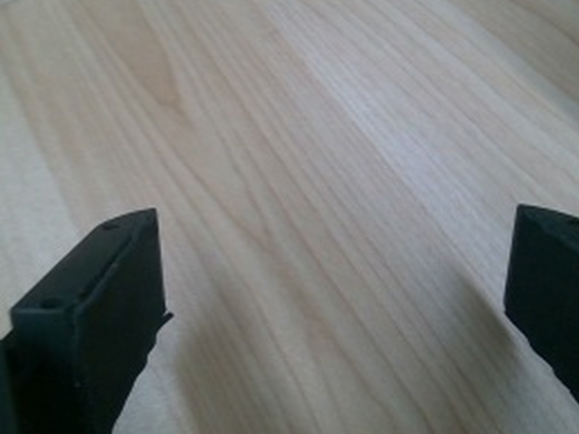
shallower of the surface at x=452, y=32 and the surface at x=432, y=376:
the surface at x=432, y=376
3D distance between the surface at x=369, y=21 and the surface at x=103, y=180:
4 inches
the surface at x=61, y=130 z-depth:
6 inches
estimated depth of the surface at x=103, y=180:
5 inches
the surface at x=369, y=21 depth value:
6 inches
